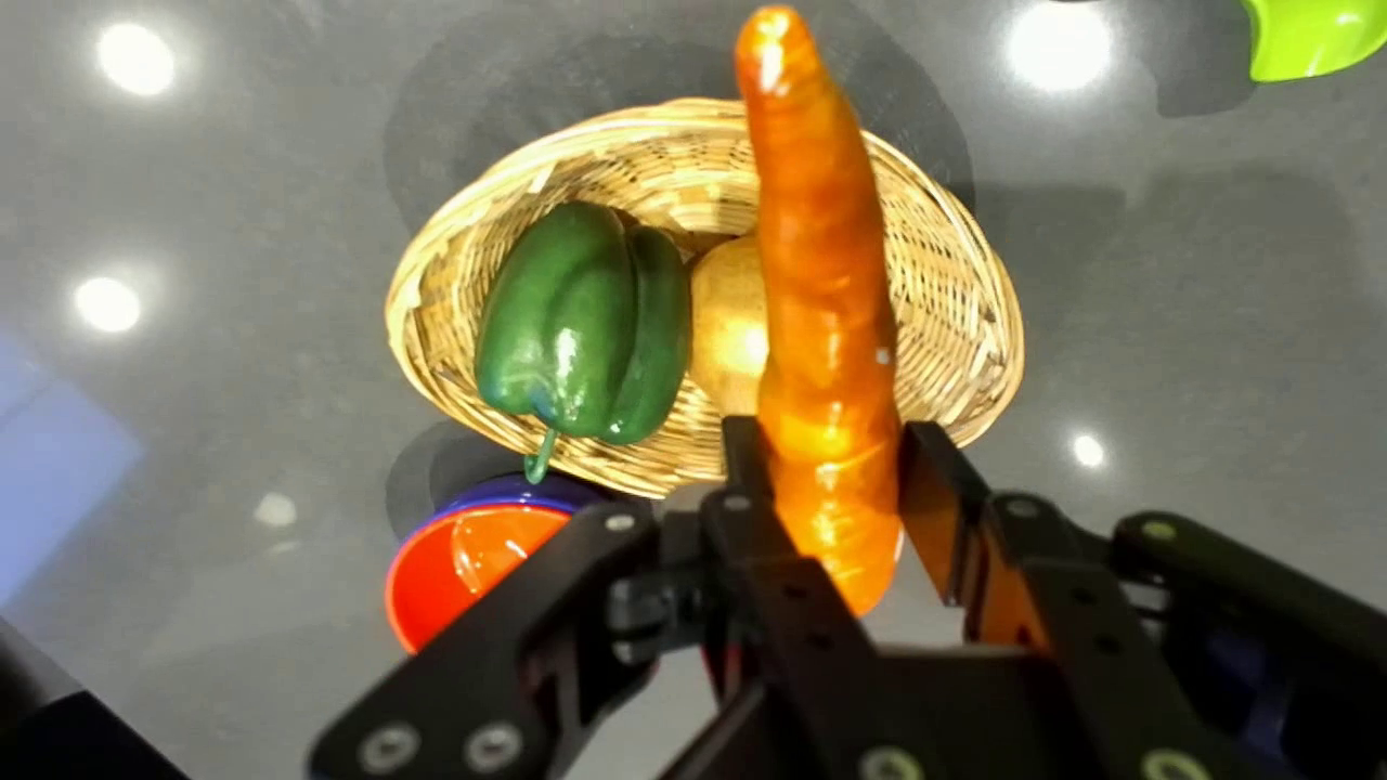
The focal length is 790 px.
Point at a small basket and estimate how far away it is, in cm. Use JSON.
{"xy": [661, 179], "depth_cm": 32.3}
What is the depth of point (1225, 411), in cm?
40.6
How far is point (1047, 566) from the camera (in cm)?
10.4
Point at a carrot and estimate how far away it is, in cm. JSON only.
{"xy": [824, 293], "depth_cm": 14.9}
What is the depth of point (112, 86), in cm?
31.9
